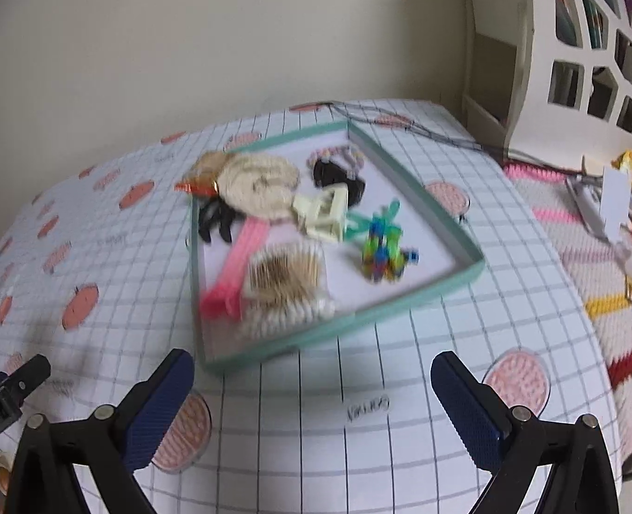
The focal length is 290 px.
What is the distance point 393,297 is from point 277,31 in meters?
0.54

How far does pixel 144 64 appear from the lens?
44.0 centimetres

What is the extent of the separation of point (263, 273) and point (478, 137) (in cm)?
55.2

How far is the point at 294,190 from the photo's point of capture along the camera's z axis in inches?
12.96

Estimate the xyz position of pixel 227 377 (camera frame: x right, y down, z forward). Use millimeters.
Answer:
(-67, 91, 196)

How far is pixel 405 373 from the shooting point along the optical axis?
0.604ft

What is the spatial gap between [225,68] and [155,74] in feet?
0.54

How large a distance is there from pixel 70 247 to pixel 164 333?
30.9cm

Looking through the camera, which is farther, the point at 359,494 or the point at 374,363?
the point at 374,363

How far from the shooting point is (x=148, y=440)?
0.06 m

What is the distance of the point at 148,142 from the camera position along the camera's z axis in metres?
0.57

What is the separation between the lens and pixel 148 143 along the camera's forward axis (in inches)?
22.55

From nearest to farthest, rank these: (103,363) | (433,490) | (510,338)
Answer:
(433,490) → (510,338) → (103,363)

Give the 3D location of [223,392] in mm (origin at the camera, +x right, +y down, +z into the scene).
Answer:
(-69, 101, 189)

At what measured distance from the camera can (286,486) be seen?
0.461 ft

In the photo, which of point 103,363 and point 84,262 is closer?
point 103,363

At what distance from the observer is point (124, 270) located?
0.29 m

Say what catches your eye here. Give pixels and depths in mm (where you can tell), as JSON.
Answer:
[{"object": "black toy car", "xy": [333, 174], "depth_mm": 296}, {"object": "snack pack", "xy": [200, 177], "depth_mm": 296}, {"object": "colourful block toy", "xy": [382, 249], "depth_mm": 204}, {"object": "pink clip", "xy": [235, 261], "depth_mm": 238}, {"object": "shallow teal-rimmed tray", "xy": [459, 242], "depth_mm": 230}, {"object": "black cable", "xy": [421, 128]}]
